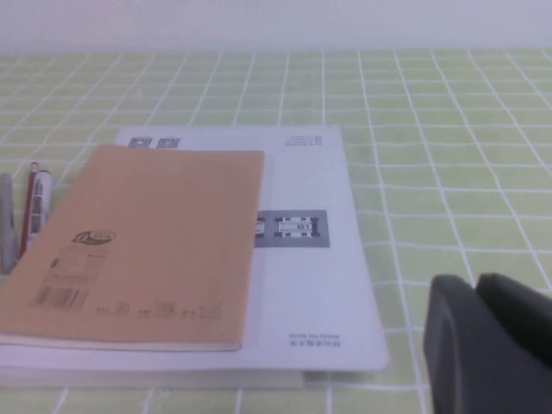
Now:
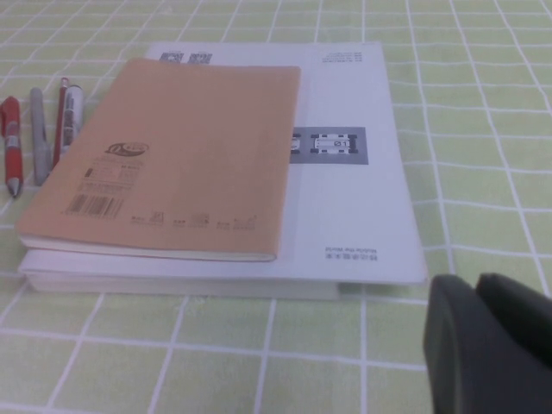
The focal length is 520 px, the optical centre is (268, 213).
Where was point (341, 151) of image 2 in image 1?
[303, 234]
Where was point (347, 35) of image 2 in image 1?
[308, 118]
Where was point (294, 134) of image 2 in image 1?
[258, 218]
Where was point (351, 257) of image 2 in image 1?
[315, 344]
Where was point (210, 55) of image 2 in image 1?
[177, 140]
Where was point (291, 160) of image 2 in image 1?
[255, 245]
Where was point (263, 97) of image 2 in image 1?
[229, 182]
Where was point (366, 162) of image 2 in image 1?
[327, 245]
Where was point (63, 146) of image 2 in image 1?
[30, 233]
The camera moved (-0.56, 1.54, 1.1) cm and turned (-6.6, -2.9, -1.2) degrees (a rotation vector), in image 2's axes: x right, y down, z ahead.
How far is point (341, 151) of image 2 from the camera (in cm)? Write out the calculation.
Same point in image 1: (303, 234)
Lens distortion: small
Without the rotation = (303, 234) rotated by (6.6, 2.9, 1.2) degrees = (330, 175)
Parallax in y = 175 − 151 = 24 px
Pixels from centre = 175 − 213 = -38 px
Depth = (focal length × move down − pixels from centre × move ahead) ÷ parallax = (520 × 1.54 − (-38) × 1.1) ÷ 24 = (800.8 − (-41.8)) ÷ 24 = 842.6 ÷ 24 = 35.1 cm
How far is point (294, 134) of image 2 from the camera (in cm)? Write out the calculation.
Same point in image 1: (258, 218)
Lens distortion: small
Without the rotation = (258, 218) rotated by (6.6, 2.9, 1.2) degrees = (285, 158)
Parallax in y = 158 − 134 = 24 px
Pixels from centre = 158 − 213 = -55 px
Depth = (focal length × move down − pixels from centre × move ahead) ÷ parallax = (520 × 1.54 − (-55) × 1.1) ÷ 24 = (800.8 − (-60.5)) ÷ 24 = 861.3 ÷ 24 = 35.9 cm
